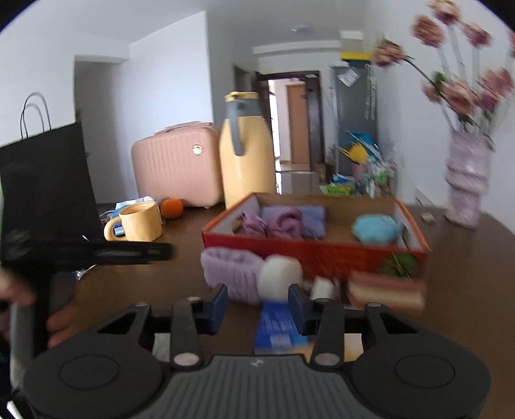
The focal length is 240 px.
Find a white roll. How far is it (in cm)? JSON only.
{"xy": [278, 278], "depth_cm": 27.5}
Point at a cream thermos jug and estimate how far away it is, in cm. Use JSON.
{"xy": [246, 154], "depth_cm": 54.0}
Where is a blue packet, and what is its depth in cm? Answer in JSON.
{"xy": [278, 325], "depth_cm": 23.8}
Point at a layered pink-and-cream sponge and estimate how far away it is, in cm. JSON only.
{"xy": [386, 290], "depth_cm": 20.0}
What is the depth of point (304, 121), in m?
4.575
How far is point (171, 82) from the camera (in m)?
2.584
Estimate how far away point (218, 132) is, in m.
0.634
